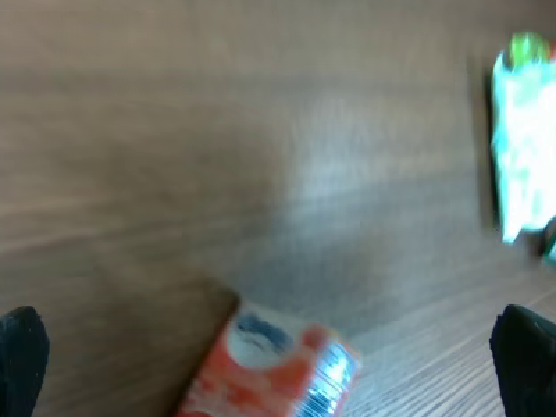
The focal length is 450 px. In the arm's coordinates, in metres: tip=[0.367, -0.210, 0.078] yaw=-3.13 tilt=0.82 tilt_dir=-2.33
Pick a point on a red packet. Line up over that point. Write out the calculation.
Red packet: pixel (278, 370)
Going straight down, the gripper lands at: (124, 279)
Offset right in the image ≈ 0.046 m
Offset up in the image ≈ -0.032 m
Image right, in the arm's axes = (cos(yaw), sin(yaw)) = (cos(-3.13), sin(-3.13)) = (-1.000, -0.012)
Image up, in the arm's axes = (-sin(yaw), cos(yaw)) = (0.012, -1.000)
Move = offset right · image right + offset up · image up = 0.046 · (-1.000, -0.012) + (-0.032) · (0.012, -1.000) = (-0.046, 0.031) m
New position = tip + move = (0.367, -0.210) + (-0.046, 0.031) = (0.321, -0.179) m
Distance to move = √((-0.046)² + 0.031²) = 0.055 m
Lined up to begin with (within 0.02 m)? 0.055 ≥ 0.02, so no
